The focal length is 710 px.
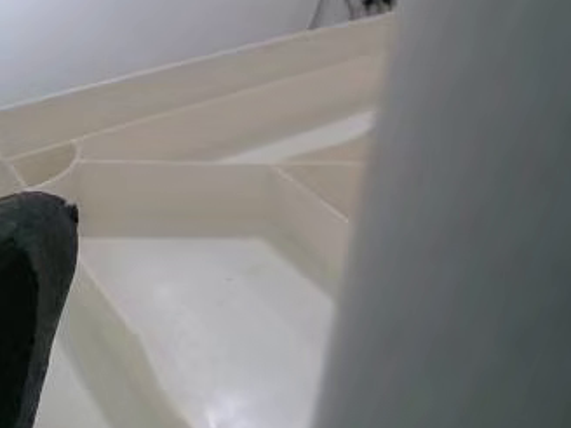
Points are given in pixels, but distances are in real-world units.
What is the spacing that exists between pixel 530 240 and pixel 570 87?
12 millimetres

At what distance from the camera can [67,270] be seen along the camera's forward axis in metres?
0.094

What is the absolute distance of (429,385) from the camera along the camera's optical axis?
2.61 inches

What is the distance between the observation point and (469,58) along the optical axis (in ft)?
0.212

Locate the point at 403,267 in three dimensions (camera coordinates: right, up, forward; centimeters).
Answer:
(1.1, -0.5, 7.0)

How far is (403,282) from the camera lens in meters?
0.069

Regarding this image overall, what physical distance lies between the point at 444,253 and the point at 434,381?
12 millimetres

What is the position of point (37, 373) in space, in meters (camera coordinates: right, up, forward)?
(-0.029, -0.019, 0.084)

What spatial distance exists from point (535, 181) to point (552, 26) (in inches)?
0.47

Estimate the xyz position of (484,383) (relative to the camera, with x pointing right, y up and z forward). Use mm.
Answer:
(16, -14, 61)

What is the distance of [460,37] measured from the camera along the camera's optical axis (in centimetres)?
6.7

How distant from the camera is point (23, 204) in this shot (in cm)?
9.2

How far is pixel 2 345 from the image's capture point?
0.076 m

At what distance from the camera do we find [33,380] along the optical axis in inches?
3.24

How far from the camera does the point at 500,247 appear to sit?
57mm
